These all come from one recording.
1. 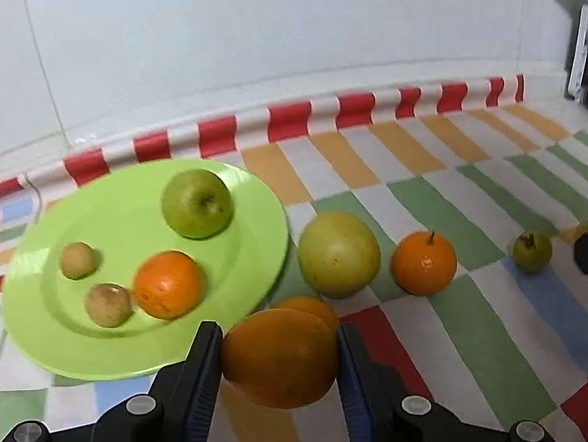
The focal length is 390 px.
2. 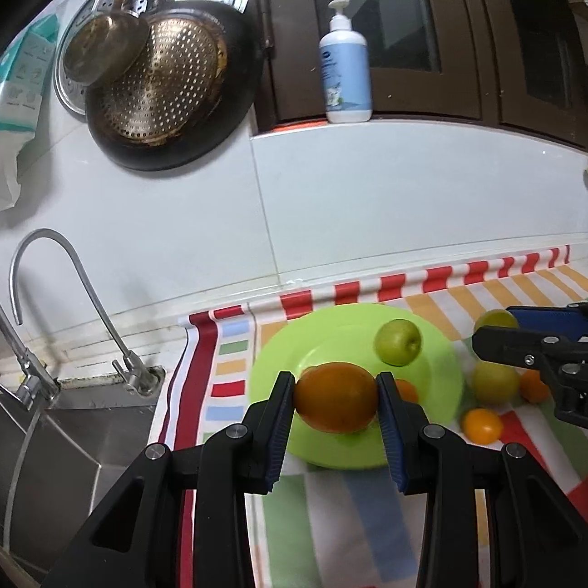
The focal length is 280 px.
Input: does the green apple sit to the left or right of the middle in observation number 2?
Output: right
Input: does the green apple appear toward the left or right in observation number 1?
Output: left
